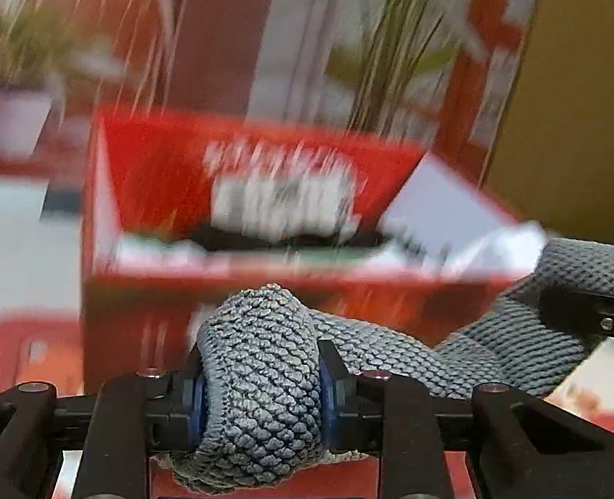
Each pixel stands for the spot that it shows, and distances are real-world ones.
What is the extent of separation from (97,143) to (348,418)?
290 mm

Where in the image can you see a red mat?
(14, 371)

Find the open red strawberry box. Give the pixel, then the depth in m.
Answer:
(158, 299), 0.223 m

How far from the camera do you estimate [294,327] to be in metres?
0.14

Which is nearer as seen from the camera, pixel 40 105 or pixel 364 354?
pixel 364 354

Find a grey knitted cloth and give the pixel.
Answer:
(265, 385)

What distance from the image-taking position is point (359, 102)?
2.367ft

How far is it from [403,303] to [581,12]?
2.219ft

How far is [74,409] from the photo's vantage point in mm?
92

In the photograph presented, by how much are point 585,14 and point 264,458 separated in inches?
32.22

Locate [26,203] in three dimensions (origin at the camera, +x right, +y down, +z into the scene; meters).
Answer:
(-0.282, -0.045, 0.487)

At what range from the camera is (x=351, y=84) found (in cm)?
70.6

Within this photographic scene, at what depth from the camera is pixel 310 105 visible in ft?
2.33

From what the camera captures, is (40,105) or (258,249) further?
(40,105)

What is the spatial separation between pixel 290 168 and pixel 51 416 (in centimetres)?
38.9

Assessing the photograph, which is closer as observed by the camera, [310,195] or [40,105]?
[310,195]

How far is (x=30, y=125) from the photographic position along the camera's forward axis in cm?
61.2

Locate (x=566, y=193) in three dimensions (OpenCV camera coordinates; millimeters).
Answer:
(424, -86, 800)

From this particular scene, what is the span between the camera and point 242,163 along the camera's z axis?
0.44 meters

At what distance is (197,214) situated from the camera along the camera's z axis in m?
0.45
